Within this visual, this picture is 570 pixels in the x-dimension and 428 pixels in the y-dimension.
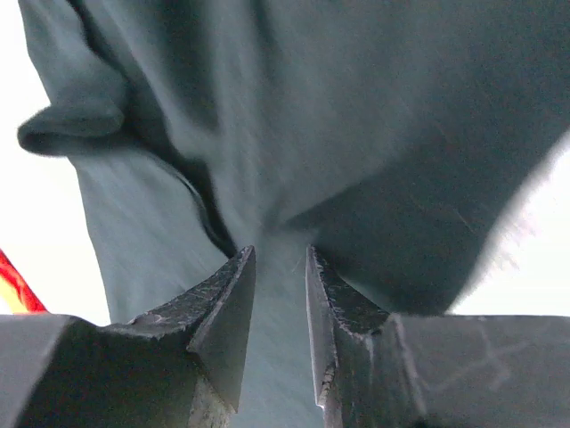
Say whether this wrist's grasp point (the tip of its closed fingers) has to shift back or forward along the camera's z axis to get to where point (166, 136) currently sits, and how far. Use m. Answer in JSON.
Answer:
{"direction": "forward", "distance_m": 0.024}

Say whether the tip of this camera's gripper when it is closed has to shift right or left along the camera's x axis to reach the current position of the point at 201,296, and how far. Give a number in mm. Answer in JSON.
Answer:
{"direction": "left", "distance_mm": 19}

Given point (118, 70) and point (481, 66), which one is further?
point (118, 70)

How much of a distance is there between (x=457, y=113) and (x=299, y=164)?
57 millimetres

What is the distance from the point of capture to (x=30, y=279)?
58.8 centimetres

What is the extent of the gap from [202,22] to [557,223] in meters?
0.14

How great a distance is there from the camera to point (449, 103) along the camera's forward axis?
0.10 metres

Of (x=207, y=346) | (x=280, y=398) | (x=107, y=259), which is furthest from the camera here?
(x=107, y=259)

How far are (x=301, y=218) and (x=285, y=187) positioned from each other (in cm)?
1.5

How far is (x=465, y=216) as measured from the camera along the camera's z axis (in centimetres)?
10.9

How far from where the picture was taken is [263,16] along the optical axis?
0.369ft

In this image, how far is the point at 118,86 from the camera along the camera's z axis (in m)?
0.17

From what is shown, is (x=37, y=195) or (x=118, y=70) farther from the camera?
(x=37, y=195)

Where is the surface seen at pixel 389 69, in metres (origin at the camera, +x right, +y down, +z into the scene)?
(0.028, -0.041, 0.101)

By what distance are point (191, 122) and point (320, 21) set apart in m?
0.07

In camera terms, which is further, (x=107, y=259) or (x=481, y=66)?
(x=107, y=259)

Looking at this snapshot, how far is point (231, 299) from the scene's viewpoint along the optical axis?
0.09m

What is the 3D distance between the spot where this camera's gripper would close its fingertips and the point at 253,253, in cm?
1.2

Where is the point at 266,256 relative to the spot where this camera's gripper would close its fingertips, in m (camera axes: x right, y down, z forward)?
(-0.007, 0.003, 0.019)

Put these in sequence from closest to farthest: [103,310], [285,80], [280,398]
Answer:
[285,80]
[280,398]
[103,310]

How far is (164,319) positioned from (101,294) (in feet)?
1.19

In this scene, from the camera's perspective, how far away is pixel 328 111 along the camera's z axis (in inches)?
4.60

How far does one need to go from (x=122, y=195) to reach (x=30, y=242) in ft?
1.18

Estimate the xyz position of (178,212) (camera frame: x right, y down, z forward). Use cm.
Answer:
(-6.3, 0.0, 19.3)

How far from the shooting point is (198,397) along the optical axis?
0.220 ft

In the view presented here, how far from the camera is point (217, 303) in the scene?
87mm

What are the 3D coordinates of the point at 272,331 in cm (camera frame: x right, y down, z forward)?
(-1.1, 6.7, 19.6)
